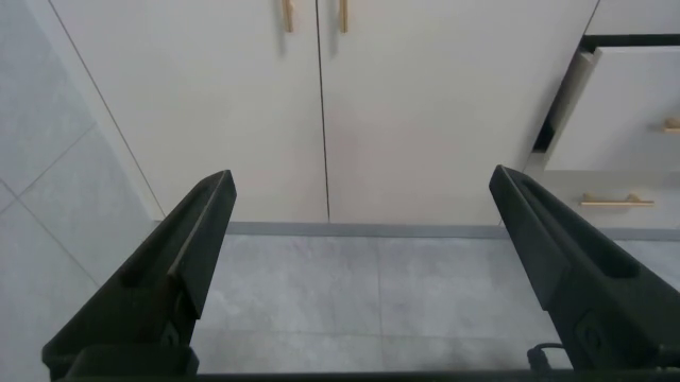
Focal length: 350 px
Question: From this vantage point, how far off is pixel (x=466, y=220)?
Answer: around 856 millimetres

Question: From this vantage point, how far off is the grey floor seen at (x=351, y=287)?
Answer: around 892 millimetres

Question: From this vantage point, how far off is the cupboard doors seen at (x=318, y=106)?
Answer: around 647 millimetres

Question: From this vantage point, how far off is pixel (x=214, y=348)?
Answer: around 784 millimetres

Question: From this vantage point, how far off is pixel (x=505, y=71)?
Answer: around 585 millimetres

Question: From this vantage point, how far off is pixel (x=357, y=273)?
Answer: around 920 millimetres

